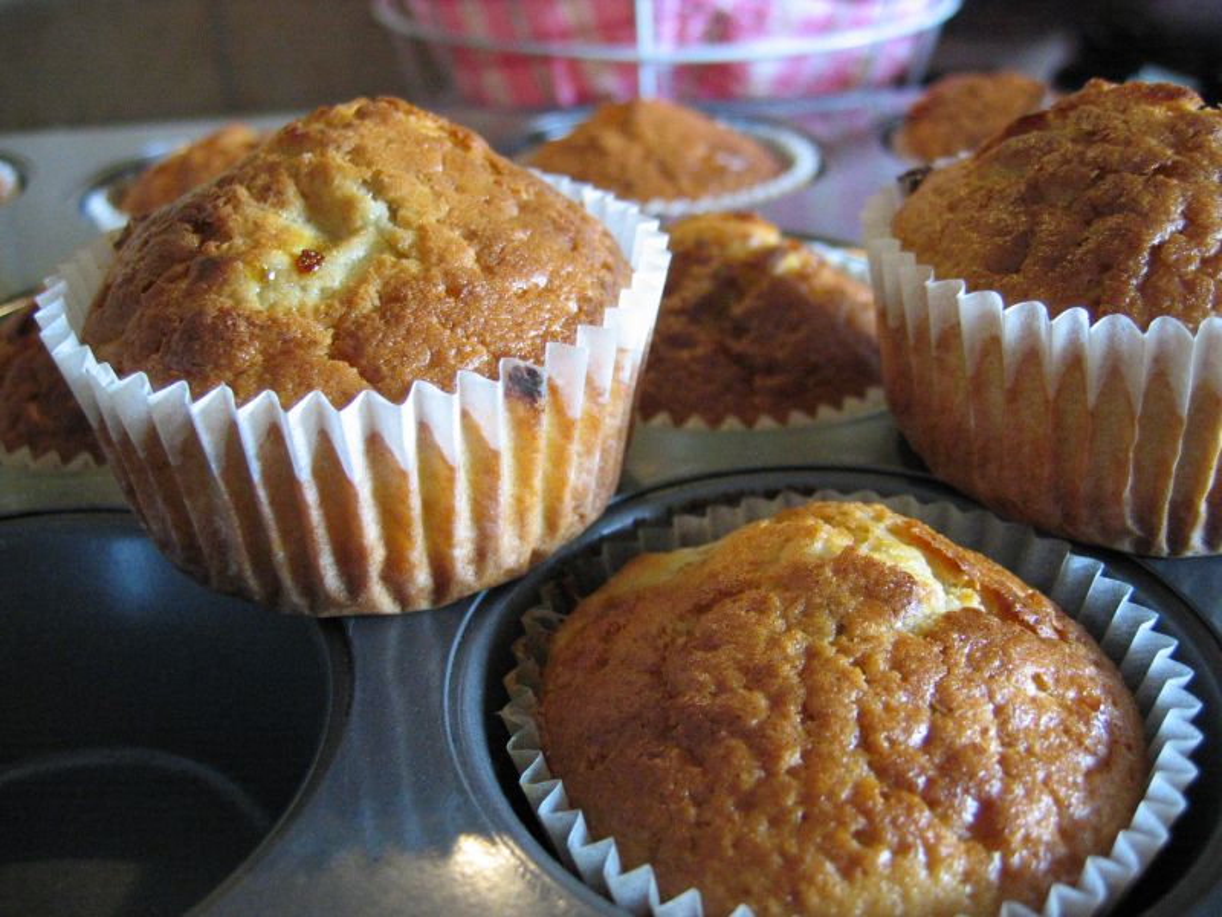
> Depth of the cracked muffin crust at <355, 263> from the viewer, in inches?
I'd estimate 8.4 inches.
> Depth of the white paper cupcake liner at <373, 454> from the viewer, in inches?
I'd estimate 8.0 inches.
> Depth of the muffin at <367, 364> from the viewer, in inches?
I'd estimate 8.0 inches.
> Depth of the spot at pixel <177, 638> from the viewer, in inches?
I'd estimate 9.4 inches.
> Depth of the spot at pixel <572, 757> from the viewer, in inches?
I'd estimate 7.8 inches.
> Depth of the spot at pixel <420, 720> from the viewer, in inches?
I'd estimate 8.0 inches.
